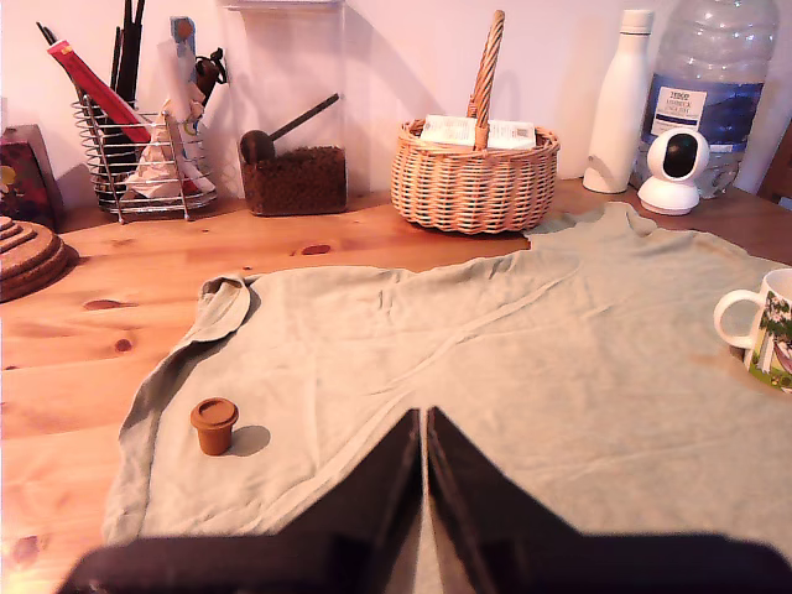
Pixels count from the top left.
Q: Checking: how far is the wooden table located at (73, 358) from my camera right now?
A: 19.0 inches
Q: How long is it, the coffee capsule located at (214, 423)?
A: 1.6 inches
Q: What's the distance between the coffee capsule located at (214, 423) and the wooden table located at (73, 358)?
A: 7.6 inches
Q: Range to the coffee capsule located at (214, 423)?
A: 14.6 inches
